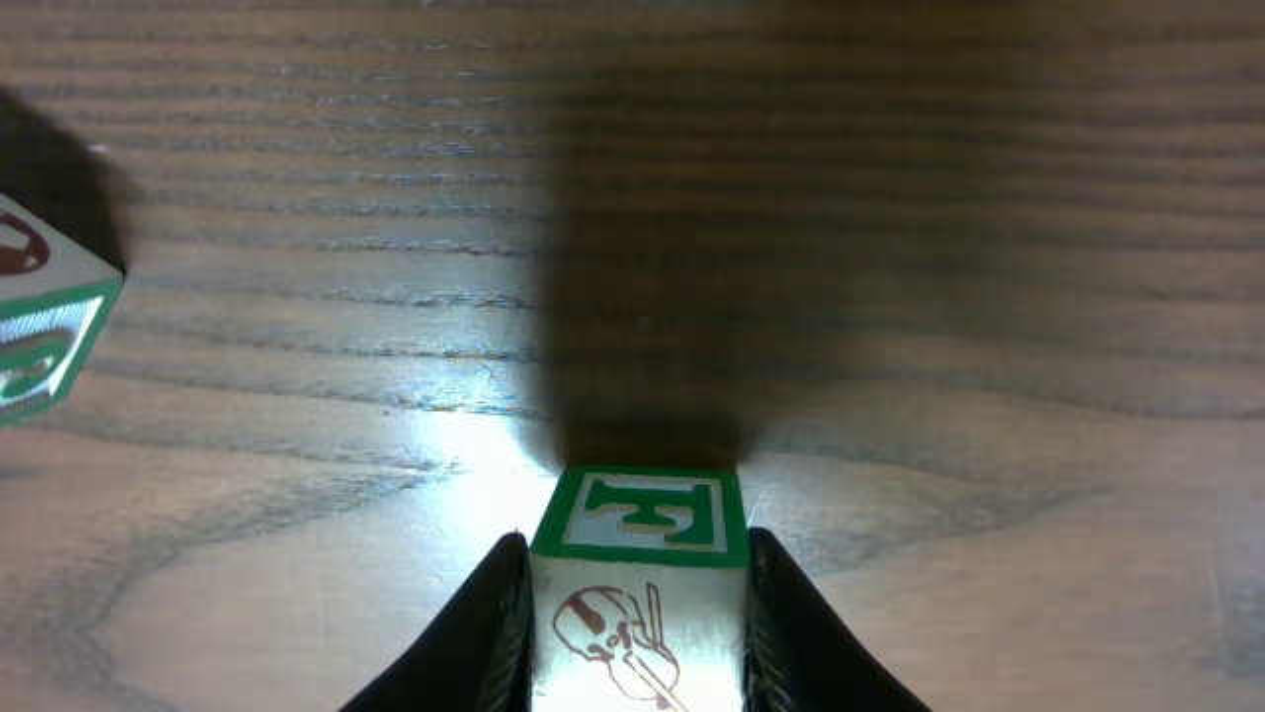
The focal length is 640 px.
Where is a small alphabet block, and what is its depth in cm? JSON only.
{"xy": [639, 546], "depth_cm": 8.6}
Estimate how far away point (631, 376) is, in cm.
10.7
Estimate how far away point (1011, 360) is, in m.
0.104
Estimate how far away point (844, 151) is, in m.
0.095
